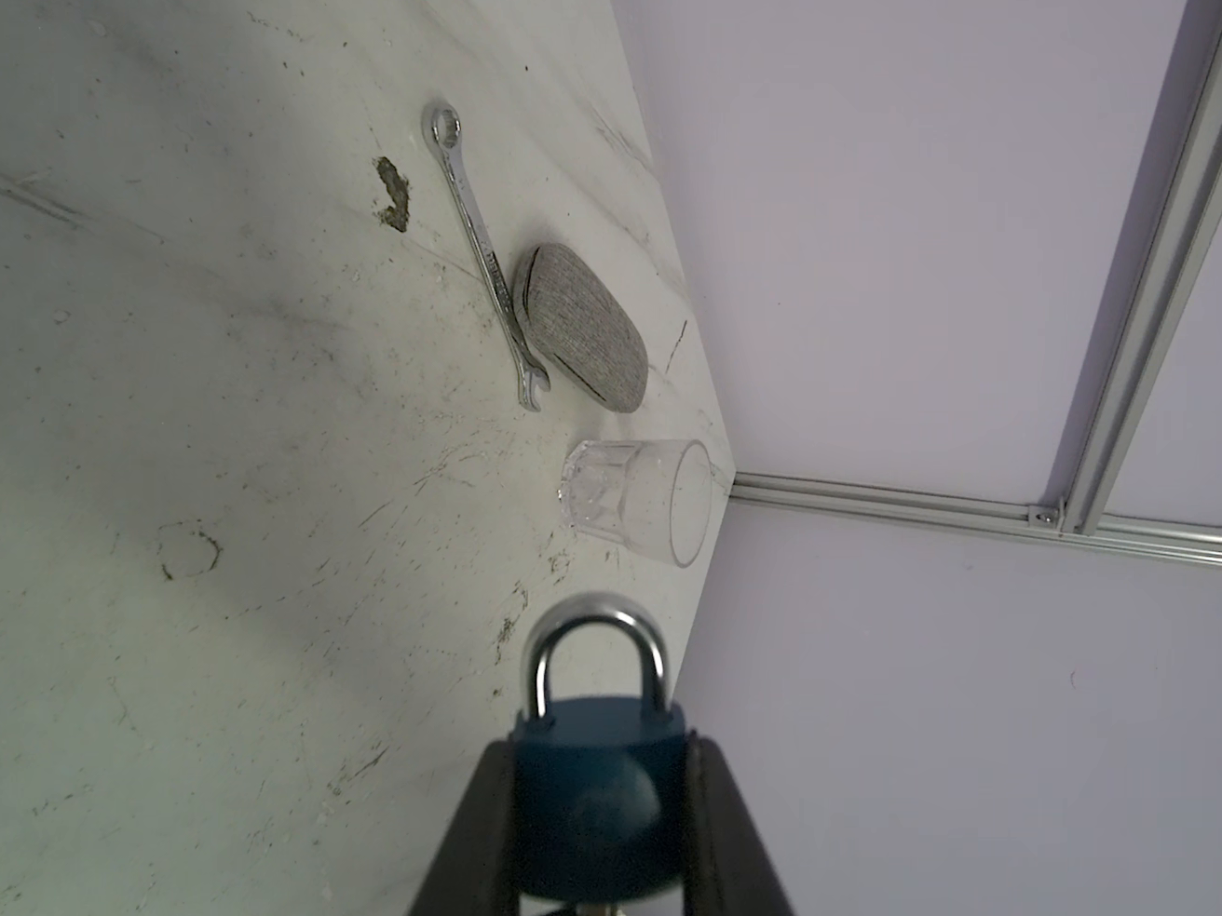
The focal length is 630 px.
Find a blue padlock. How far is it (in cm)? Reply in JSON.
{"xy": [598, 748], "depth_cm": 8.6}
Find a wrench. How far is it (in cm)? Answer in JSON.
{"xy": [443, 127], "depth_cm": 32.1}
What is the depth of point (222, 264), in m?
0.232
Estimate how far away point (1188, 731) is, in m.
0.586
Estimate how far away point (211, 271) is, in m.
0.228
